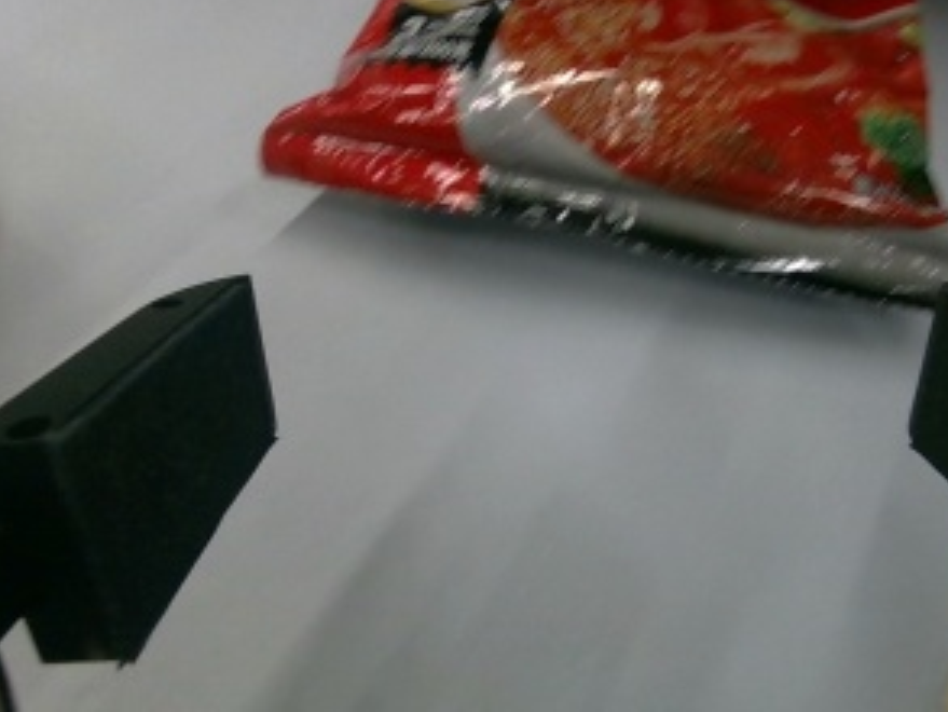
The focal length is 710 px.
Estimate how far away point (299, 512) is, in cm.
13.5
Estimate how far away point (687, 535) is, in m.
0.14
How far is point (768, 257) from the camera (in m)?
0.15
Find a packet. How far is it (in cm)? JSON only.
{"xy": [645, 89], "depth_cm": 15.2}
